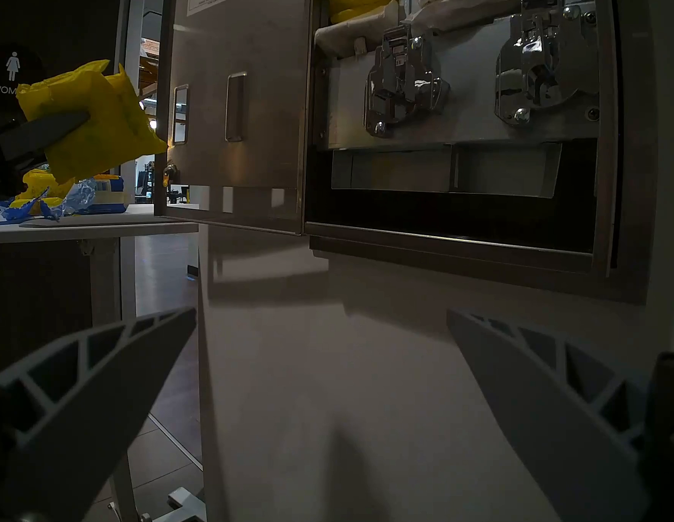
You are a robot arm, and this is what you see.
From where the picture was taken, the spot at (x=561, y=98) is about 0.231 metres away.
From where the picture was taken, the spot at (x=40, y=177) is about 0.591 metres away.
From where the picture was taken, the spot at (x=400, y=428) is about 0.416 metres away.
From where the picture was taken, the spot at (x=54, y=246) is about 1.455 metres away.
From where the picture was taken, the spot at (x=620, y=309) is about 0.270 metres away.
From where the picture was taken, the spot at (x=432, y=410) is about 0.388 metres away.
